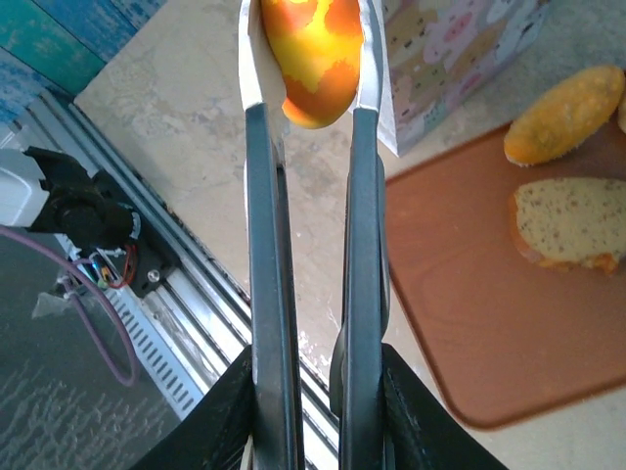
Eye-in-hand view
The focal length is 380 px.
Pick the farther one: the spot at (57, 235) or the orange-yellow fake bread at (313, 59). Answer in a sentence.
Between the spot at (57, 235) and the orange-yellow fake bread at (313, 59), the greater distance from the camera belongs to the spot at (57, 235).
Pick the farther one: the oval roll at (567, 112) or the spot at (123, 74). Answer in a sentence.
Between the oval roll at (567, 112) and the spot at (123, 74), the greater distance from the camera belongs to the spot at (123, 74).
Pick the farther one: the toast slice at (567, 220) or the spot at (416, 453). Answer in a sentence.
Between the toast slice at (567, 220) and the spot at (416, 453), the greater distance from the camera belongs to the toast slice at (567, 220).
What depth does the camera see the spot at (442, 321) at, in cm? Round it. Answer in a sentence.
The spot at (442, 321) is at a depth of 39 cm.
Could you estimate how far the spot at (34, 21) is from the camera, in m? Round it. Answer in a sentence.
The spot at (34, 21) has a depth from the camera of 0.56 m.
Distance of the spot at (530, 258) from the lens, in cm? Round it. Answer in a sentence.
Seen from the camera, the spot at (530, 258) lies at a depth of 38 cm.
